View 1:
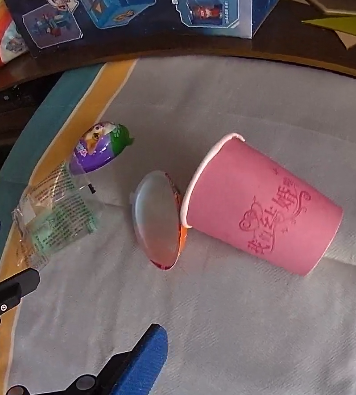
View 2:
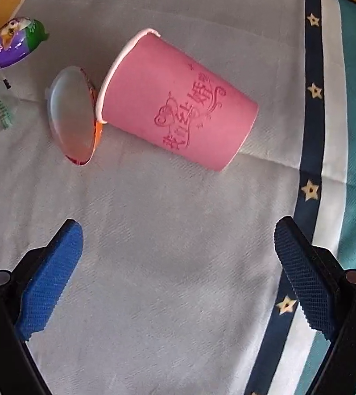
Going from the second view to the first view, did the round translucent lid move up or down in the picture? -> Down.
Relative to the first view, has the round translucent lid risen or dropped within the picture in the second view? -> Risen.
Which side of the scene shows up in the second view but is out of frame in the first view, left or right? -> Right.
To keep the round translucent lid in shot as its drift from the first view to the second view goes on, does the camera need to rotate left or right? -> Left.
